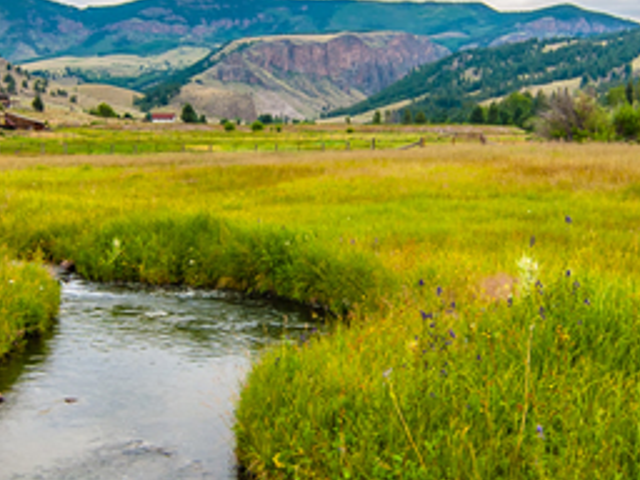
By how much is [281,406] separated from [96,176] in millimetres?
28952

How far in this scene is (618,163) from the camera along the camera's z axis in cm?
3099

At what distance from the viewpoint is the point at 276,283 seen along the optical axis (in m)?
15.4

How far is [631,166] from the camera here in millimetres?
29473

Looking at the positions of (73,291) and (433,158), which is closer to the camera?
(73,291)

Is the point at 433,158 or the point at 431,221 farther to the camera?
the point at 433,158

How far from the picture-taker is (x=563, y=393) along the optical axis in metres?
6.65

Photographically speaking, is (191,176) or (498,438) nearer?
(498,438)

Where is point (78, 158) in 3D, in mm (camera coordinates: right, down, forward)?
(-17688, -5931, 50237)

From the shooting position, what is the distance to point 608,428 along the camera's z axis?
19.6ft

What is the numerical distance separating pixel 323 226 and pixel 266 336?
582 centimetres

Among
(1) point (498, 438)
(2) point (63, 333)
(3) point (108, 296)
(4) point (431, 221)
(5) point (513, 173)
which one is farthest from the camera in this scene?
(5) point (513, 173)

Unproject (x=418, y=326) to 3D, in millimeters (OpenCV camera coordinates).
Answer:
(1160, 1042, 8941)

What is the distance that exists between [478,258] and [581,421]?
7.18 meters

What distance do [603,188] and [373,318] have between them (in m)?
15.3

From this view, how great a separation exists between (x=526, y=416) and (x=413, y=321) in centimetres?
301

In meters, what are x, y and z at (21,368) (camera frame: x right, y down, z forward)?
(-4.69, 2.01, 10.79)

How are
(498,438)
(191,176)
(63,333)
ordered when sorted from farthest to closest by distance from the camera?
1. (191,176)
2. (63,333)
3. (498,438)

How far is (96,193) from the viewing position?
26490 millimetres

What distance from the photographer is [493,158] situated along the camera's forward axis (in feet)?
124

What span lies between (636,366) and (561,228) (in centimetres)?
973

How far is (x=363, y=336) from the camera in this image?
9090 mm

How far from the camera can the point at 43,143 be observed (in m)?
73.7
